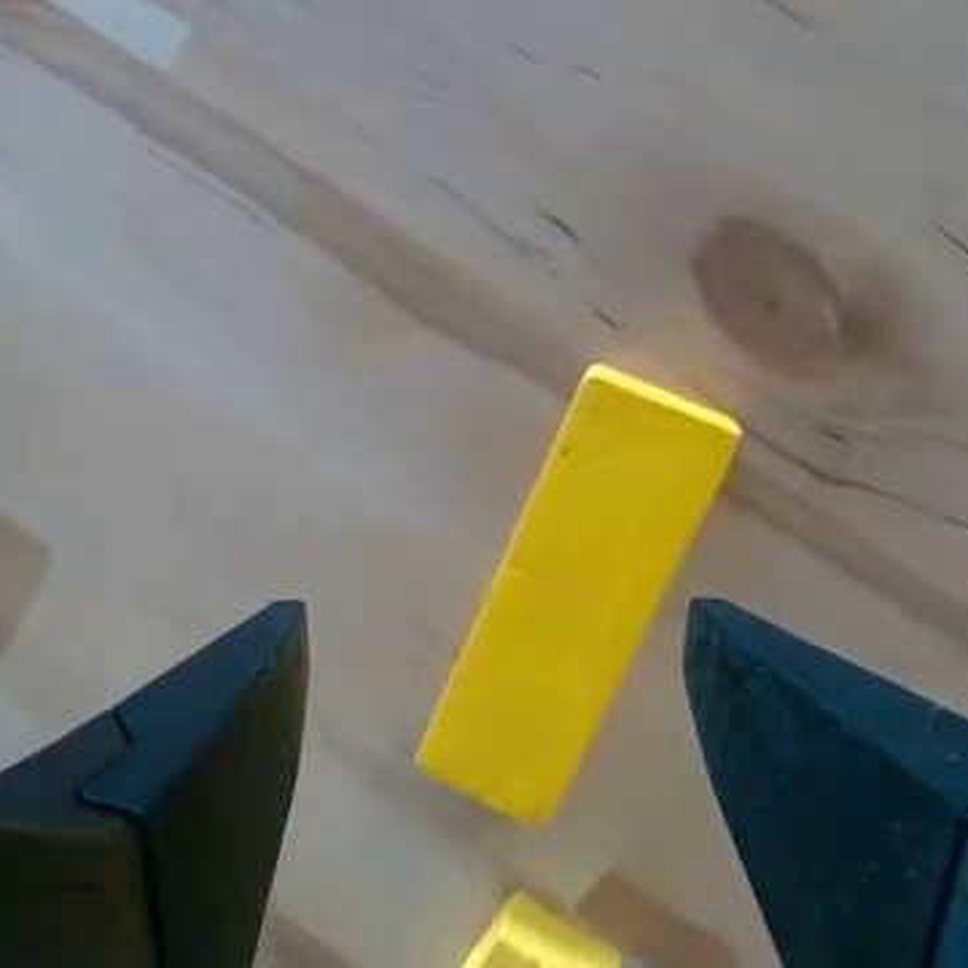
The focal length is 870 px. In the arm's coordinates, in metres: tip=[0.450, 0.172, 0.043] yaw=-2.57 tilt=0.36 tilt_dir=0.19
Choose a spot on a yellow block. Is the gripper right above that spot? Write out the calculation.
Yellow block: pixel (641, 453)
Going straight down, the gripper lands at: (554, 562)
Error right in the picture ~ 0.012 m
Error up in the picture ~ 0.019 m
Picture right, in the arm's axes = (cos(yaw), sin(yaw)) = (cos(-2.57), sin(-2.57)) = (-0.841, -0.541)
Picture up, in the arm's axes = (-sin(yaw), cos(yaw)) = (0.541, -0.841)
Move = error right * picture right + error up * picture up = 0.012 * (-0.841, -0.541) + 0.019 * (0.541, -0.841) = (0.000, -0.022) m
Goal = tip + move = (0.450, 0.172) + (0.000, -0.022) = (0.450, 0.150) m
Distance to move = sqrt(0.000**2 + (-0.022)**2) = 0.022 m
Lined up (within 0.02 m)? 0.022 >= 0.02, so no
